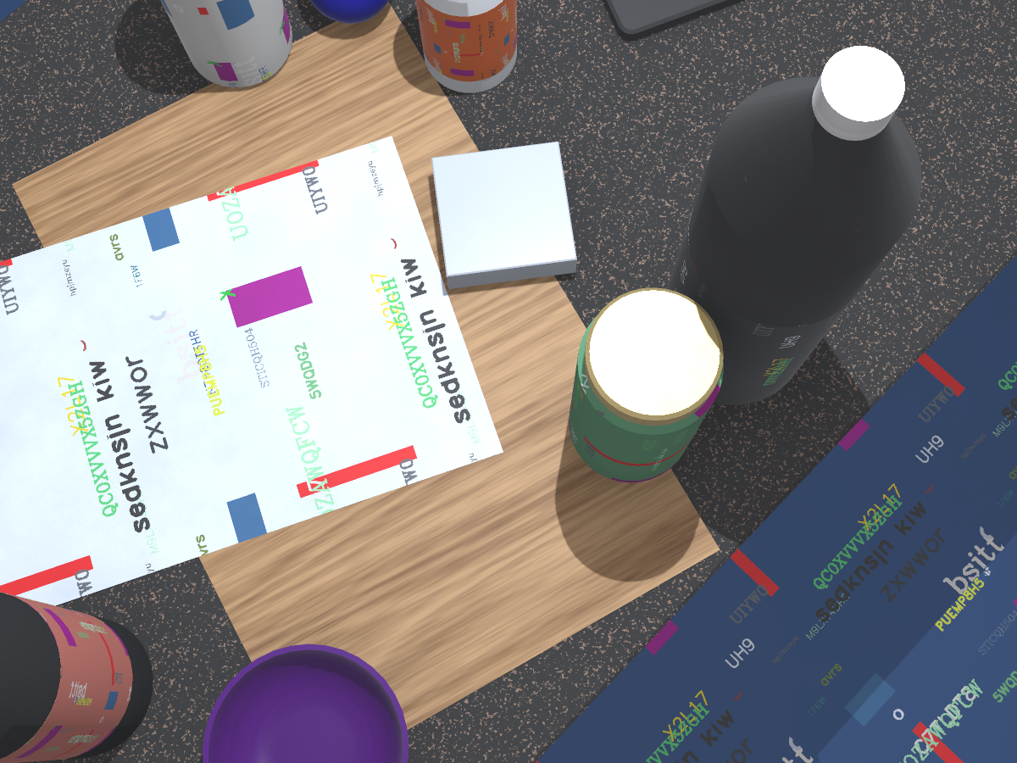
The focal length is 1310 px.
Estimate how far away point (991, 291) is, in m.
1.62
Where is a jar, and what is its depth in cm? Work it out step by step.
Location: (643, 383)
Edge pixels: (579, 347), (702, 420)
Size in the image = sqrt((702 - 579)^2 + (420 - 347)^2) = 143 px
Actual size: about 6.8 cm
Distance = focal length * actual size / size in the image = 1310 * 6.8 / 143 = 62.3 cm
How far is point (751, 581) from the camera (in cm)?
153.5
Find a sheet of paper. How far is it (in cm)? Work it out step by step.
Location: (225, 375)
Edge pixels: (146, 214), (256, 536)
Size in the image = sqrt((256 - 146)^2 + (536 - 214)^2) = 340 px
Actual size: about 20.9 cm
Distance = focal length * actual size / size in the image = 1310 * 20.9 / 340 = 80.5 cm
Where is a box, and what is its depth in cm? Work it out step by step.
Location: (503, 214)
Edge pixels: (496, 149), (513, 280)
Size in the image = sqrt((513 - 496)^2 + (280 - 149)^2) = 132 px
Actual size: about 7.9 cm
Distance = focal length * actual size / size in the image = 1310 * 7.9 / 132 = 78.4 cm
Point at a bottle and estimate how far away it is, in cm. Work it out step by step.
Location: (797, 214)
Edge pixels: (709, 158), (867, 279)
Size in the image = sqrt((867 - 709)^2 + (279 - 158)^2) = 199 px
Actual size: about 8.6 cm
Distance = focal length * actual size / size in the image = 1310 * 8.6 / 199 = 56.6 cm
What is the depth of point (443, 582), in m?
0.74
